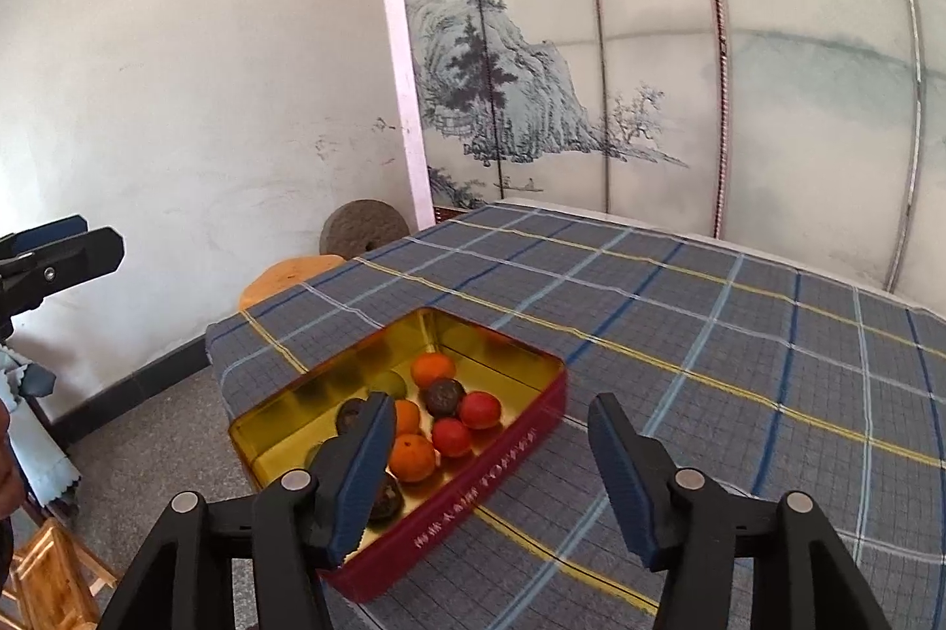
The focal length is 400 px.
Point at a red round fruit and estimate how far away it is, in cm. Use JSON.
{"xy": [480, 408], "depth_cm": 30.8}
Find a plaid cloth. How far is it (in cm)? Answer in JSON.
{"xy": [771, 376], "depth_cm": 32.0}
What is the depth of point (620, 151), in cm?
117.8
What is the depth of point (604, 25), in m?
1.024
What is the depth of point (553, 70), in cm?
122.9
